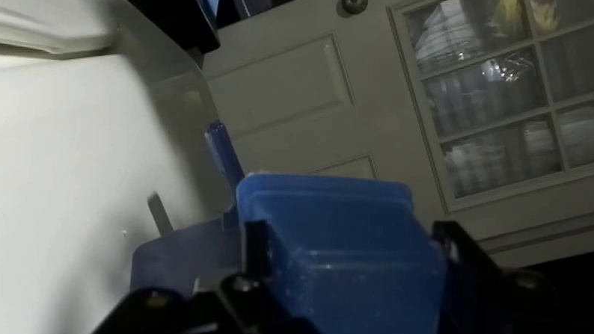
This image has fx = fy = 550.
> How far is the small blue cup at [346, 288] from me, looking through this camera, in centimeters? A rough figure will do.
It's 15 centimeters away.
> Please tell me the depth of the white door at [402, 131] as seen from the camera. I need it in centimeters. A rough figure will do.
I'd estimate 139 centimeters.
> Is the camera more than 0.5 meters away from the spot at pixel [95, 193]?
No.
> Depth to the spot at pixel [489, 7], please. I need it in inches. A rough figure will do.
Depth: 54 inches.
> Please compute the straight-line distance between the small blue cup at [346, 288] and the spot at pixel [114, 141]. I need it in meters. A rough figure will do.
0.18 meters or so.
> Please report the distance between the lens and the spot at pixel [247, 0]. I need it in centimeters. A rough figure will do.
I'd estimate 185 centimeters.
